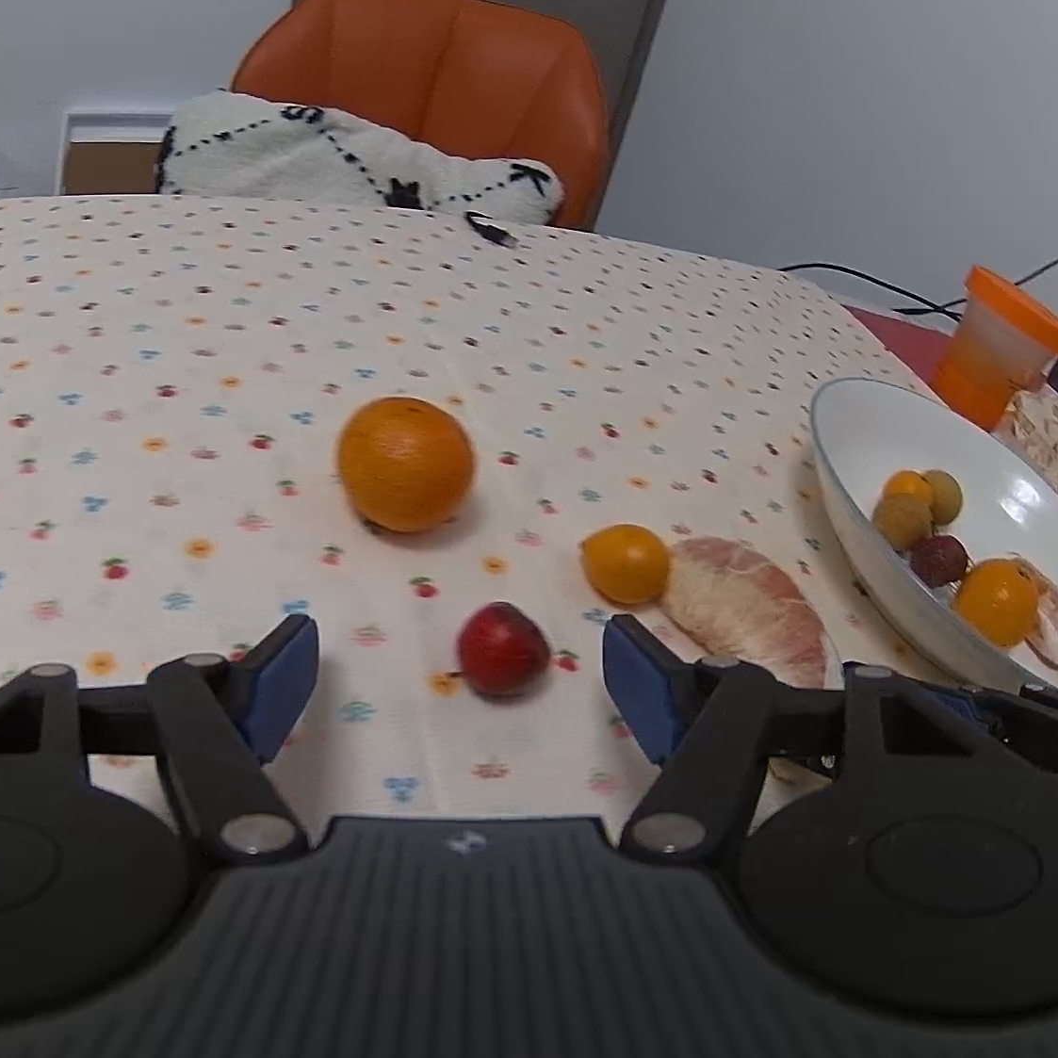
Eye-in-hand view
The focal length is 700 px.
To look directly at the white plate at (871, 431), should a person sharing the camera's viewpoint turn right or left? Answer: Right.
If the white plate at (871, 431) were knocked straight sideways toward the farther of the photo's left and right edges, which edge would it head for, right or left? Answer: Left.
